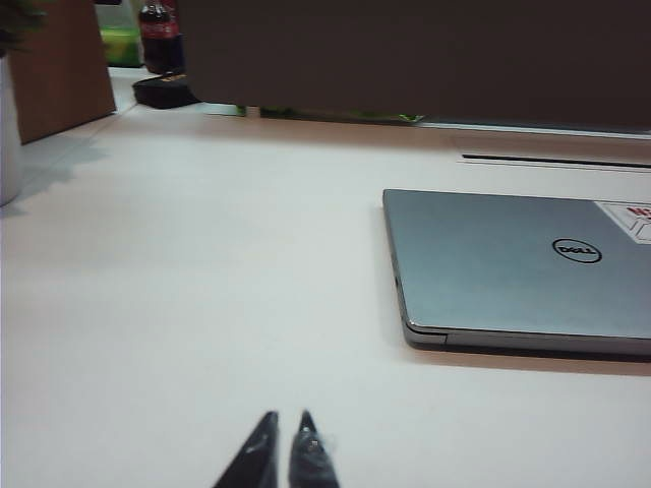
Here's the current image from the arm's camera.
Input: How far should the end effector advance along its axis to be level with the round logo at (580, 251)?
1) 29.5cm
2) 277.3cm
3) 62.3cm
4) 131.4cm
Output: 1
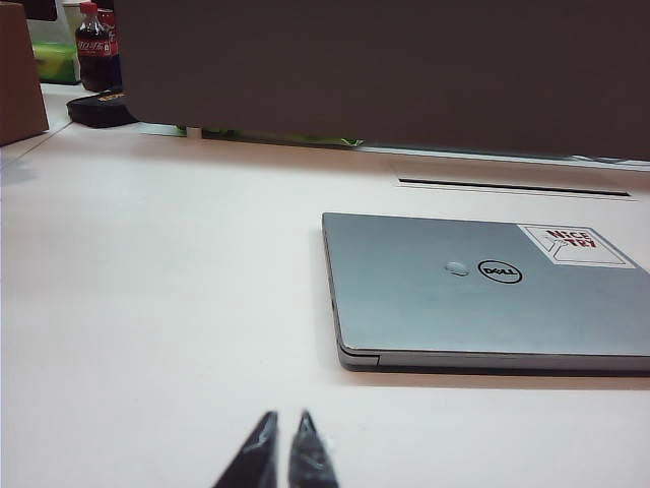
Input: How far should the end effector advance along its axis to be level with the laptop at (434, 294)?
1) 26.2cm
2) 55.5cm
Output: 1
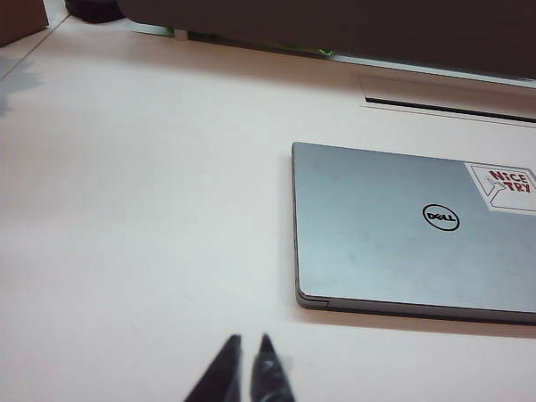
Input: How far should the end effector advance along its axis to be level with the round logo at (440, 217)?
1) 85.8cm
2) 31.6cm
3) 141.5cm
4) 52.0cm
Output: 2
